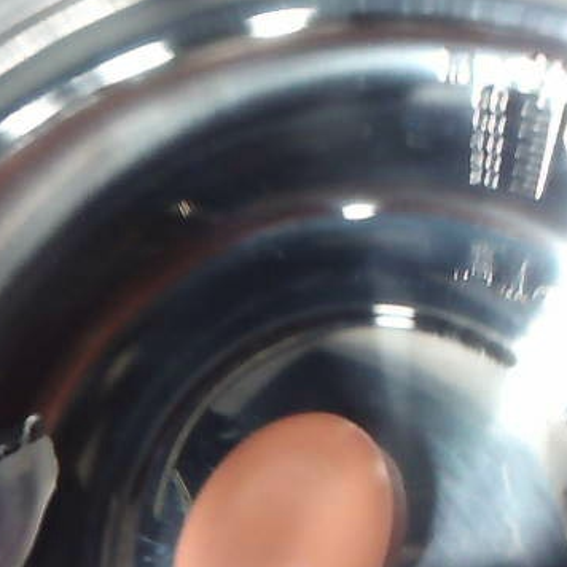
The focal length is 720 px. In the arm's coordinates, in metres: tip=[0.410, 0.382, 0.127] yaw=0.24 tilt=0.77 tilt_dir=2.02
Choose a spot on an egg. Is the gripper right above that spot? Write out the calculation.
Egg: pixel (285, 542)
Going straight down, the gripper lands at: (316, 451)
Error right in the image: about -0.005 m
Error up in the image: about -0.017 m
Image right, in the arm's axes = (cos(yaw), sin(yaw)) = (cos(0.24), sin(0.24)) = (0.971, 0.238)
Image up, in the arm's axes = (-sin(yaw), cos(yaw)) = (-0.238, 0.971)
Move = error right * image right + error up * image up = -0.005 * (0.971, 0.238) + (-0.017) * (-0.238, 0.971) = (-0.001, -0.018) m
Target = tip + move = (0.410, 0.382) + (-0.001, -0.018) = (0.409, 0.364) m
Length of the move = sqrt((-0.001)^2 + (-0.018)^2) = 0.018 m
Lined up (within 0.02 m)? 0.018 < 0.02, so yes
